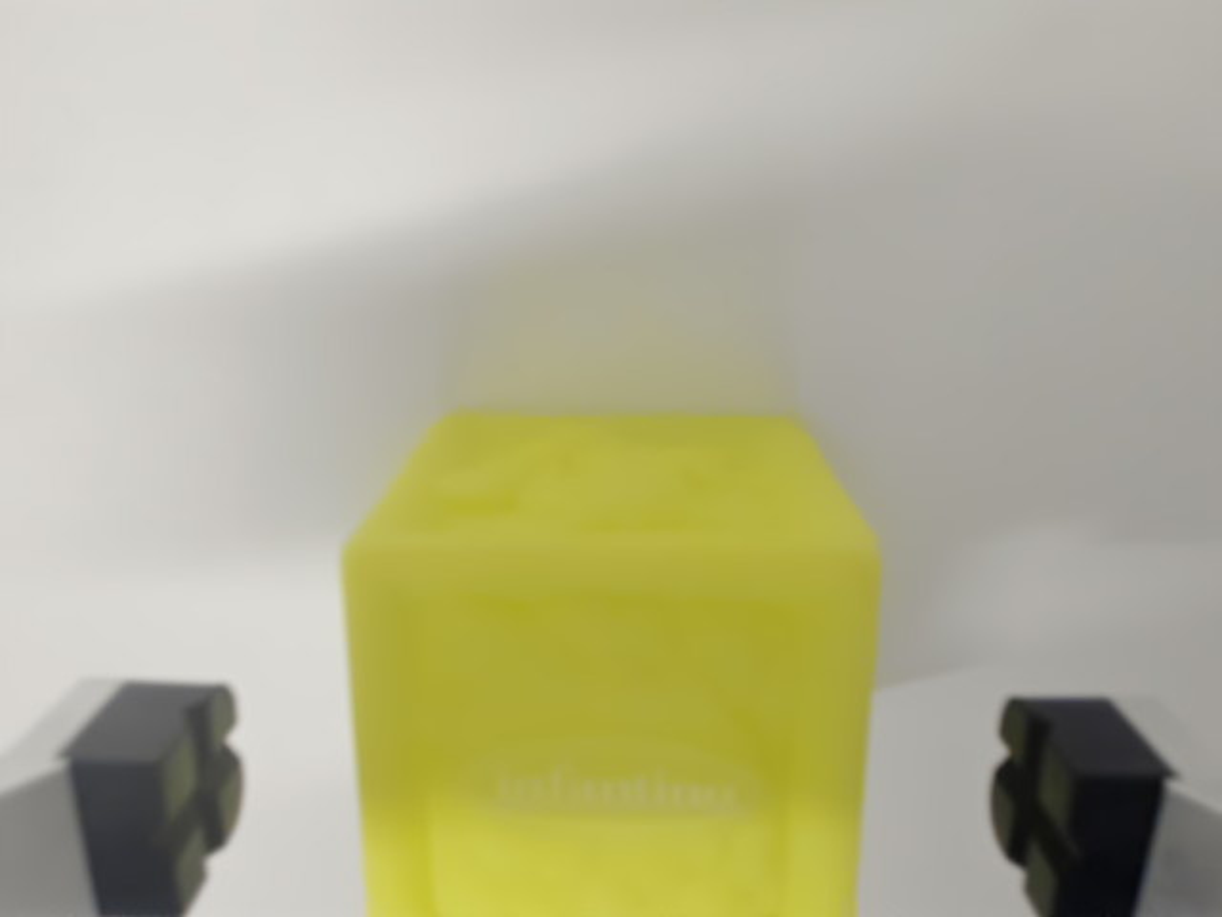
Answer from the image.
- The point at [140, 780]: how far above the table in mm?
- 68 mm
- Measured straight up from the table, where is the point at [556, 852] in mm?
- 53 mm
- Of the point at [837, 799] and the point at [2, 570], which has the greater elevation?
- the point at [837, 799]
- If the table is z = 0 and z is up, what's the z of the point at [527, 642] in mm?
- 52 mm
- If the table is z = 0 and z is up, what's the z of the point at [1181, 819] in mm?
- 68 mm
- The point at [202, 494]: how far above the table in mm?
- 0 mm
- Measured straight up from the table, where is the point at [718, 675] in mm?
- 52 mm
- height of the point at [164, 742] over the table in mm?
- 64 mm
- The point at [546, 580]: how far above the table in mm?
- 51 mm
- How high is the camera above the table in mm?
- 143 mm
